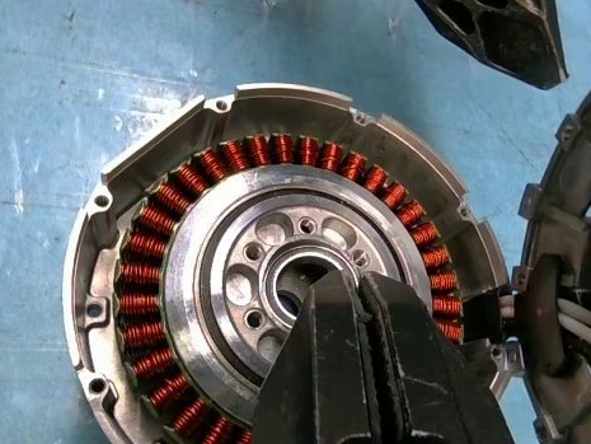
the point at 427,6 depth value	14 cm
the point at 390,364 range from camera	7 cm
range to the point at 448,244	13 cm
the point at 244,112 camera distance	12 cm
